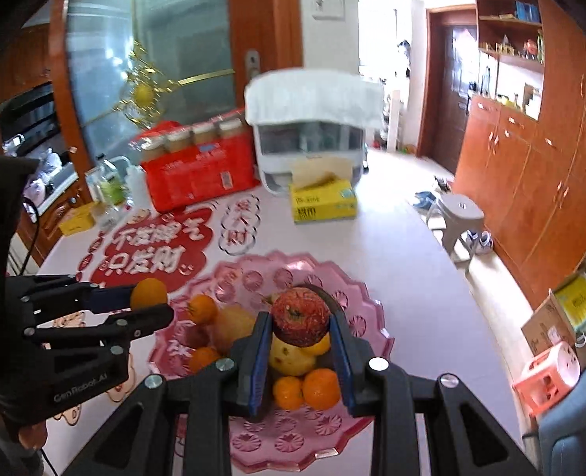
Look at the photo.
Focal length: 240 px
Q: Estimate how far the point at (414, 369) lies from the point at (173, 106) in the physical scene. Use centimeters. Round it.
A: 85 centimeters
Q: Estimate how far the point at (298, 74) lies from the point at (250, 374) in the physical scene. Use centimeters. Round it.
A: 53 centimeters
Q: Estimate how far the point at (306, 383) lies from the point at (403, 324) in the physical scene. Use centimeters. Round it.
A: 18 centimeters
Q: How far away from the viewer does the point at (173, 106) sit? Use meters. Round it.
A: 0.59 meters
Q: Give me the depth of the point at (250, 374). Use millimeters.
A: 73 millimeters
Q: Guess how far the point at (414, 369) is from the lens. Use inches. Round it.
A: 10 inches
